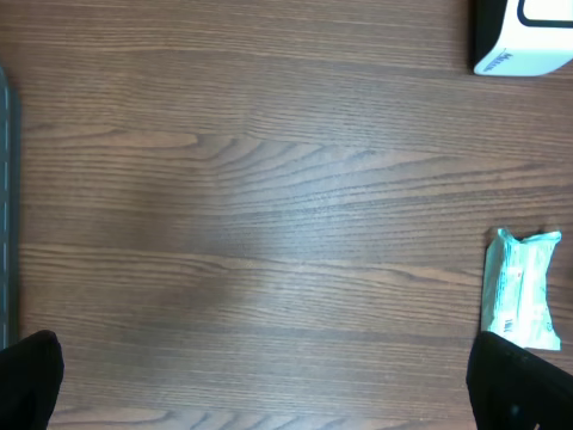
**Please determine how far apart the packet @ (521,303) and the scanner @ (537,29) are. Reply in plain English.**
Close to 26.6 centimeters.

**Give an estimate of the distance between point (87,116) and point (244,29). Reply in plain English.**
Straight line: 18.6 centimeters.

**what is distance of point (125,68) to the camera
Reply in plain English.**
Point (125,68) sits about 38.9 centimeters away.

**How far away from the viewer does point (26,104) sit? Reply in plain English.**
About 37.7 centimeters.

**Distance of the packet @ (521,303) from the lens? Reply in plain English.**
41.6 centimeters.

**how far away is point (281,116) from the camera in this shot
Reply in plain English.**
40.6 centimeters.

